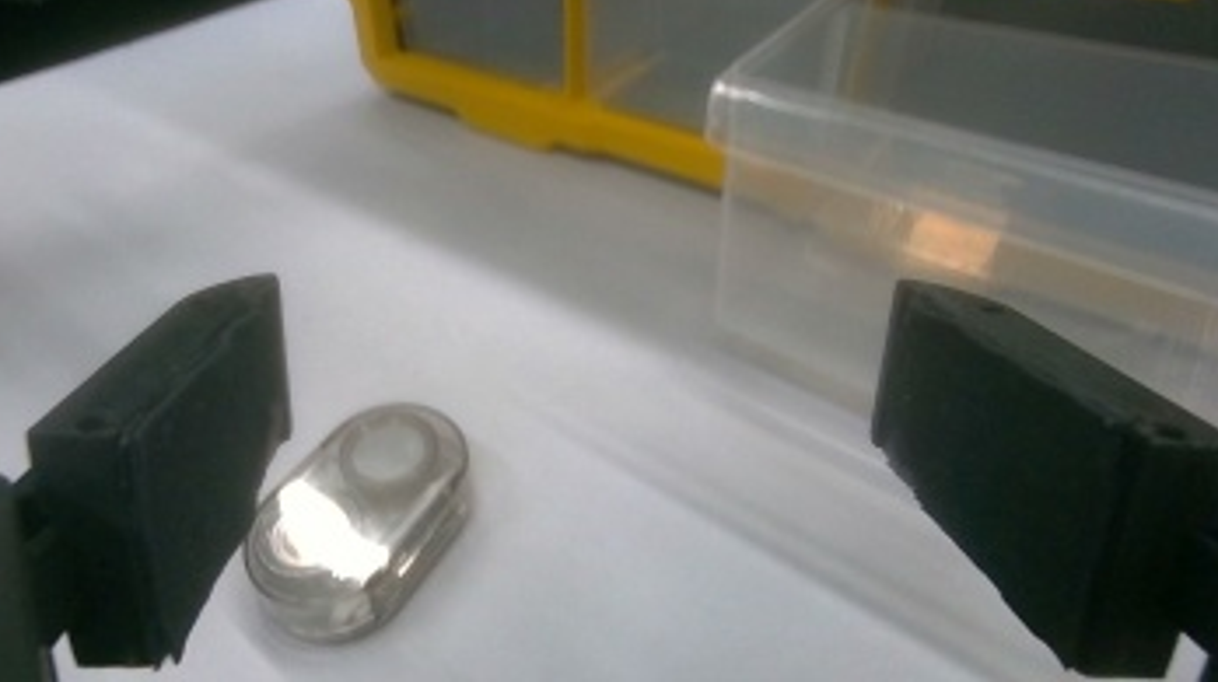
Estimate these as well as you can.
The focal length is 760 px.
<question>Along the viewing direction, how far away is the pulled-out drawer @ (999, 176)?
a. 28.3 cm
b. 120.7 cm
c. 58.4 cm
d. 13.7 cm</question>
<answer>d.</answer>
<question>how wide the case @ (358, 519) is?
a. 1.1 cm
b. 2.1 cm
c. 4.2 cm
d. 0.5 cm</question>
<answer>c.</answer>
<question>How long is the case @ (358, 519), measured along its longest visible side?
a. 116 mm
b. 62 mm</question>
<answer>b.</answer>
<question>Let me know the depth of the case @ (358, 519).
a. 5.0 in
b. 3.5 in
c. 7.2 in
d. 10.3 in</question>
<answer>c.</answer>
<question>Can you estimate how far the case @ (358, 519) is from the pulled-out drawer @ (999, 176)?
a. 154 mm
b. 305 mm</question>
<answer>a.</answer>
